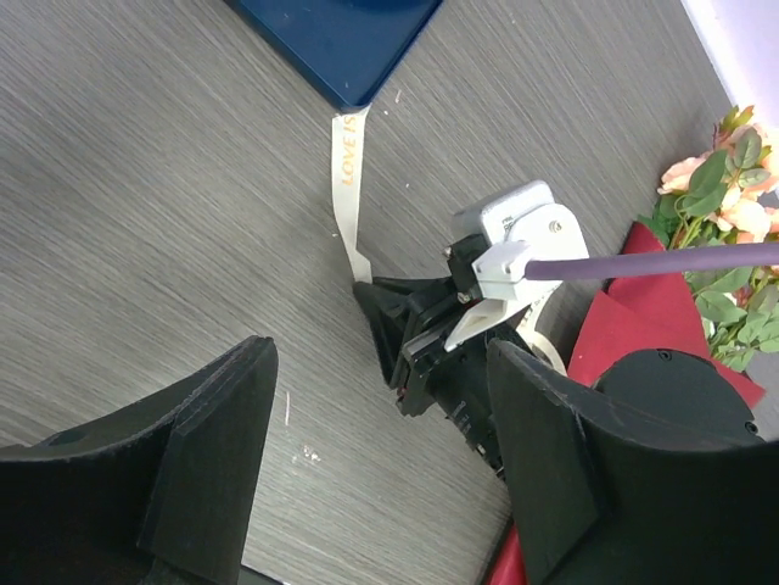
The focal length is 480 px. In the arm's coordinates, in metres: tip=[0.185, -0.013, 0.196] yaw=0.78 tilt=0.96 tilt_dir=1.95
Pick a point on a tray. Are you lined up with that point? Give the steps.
Tray: pixel (335, 43)
Going straight down, the gripper lands at: (242, 318)
Gap right in the image ≈ 0.063 m
Gap up in the image ≈ 0.190 m
Image right, in the arm's axes = (cos(yaw), sin(yaw)) = (cos(0.78), sin(0.78)) = (0.711, 0.703)
Image up, in the arm's axes = (-sin(yaw), cos(yaw)) = (-0.703, 0.711)
Move = gap right * image right + gap up * image up = 0.063 * (0.711, 0.703) + 0.190 * (-0.703, 0.711) = (-0.089, 0.179) m
Goal = tip + move = (0.185, -0.013) + (-0.089, 0.179) = (0.096, 0.166) m
Length of the move = sqrt((-0.089)^2 + 0.179^2) = 0.200 m
Lined up (within 0.02 m)? 0.200 >= 0.02, so no
